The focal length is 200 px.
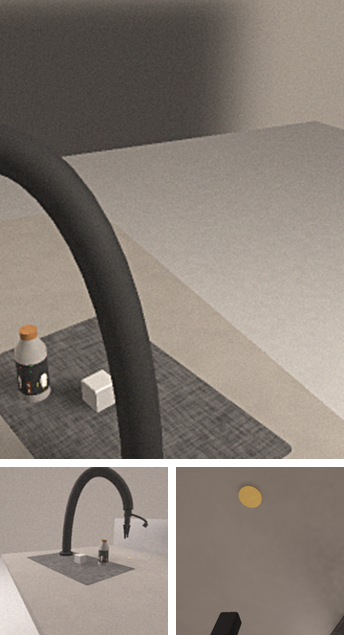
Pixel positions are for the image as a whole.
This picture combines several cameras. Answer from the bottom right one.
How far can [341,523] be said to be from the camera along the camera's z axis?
0.681 ft

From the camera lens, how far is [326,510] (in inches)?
7.98

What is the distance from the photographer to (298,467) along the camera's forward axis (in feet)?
0.60

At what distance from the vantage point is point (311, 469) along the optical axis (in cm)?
18.2

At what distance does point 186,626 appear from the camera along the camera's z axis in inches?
14.60

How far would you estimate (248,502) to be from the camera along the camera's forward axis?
217mm
